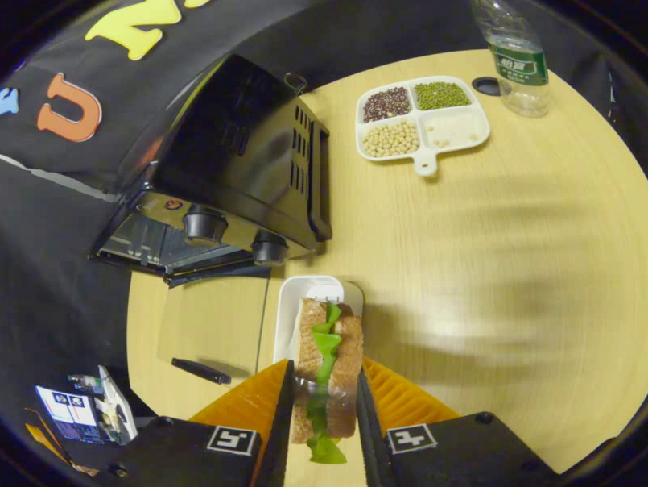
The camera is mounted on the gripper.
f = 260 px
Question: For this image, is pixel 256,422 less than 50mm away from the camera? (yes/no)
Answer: no

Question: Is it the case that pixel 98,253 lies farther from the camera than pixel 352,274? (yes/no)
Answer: yes

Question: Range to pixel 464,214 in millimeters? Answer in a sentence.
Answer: From where the picture was taken, pixel 464,214 is about 213mm away.

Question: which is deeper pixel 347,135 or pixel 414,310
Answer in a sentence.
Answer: In terms of distance to the camera, between pixel 347,135 and pixel 414,310 the larger belongs to pixel 347,135.

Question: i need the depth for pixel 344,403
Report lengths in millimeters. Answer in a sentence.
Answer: From the lens, pixel 344,403 is about 110mm away.

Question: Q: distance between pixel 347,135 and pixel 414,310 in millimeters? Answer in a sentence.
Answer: The distance of pixel 347,135 from pixel 414,310 is about 268mm.

